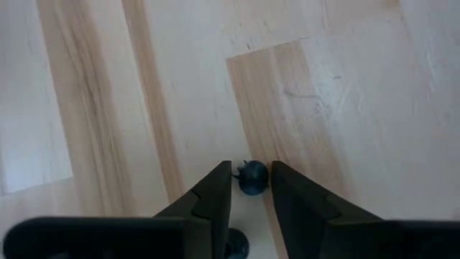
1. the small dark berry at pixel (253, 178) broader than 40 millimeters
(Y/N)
N
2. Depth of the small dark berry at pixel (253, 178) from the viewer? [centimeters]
10.6 centimeters
